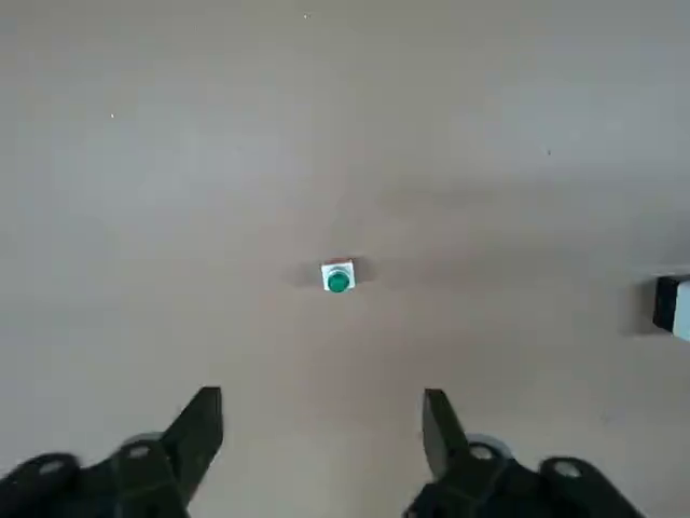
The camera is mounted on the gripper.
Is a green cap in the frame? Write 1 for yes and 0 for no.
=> 1
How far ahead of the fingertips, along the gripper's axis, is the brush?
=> I can't tell, because I don't see any brush.
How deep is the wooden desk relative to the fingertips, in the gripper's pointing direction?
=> This image doesn't seem to have a wooden desk in it.
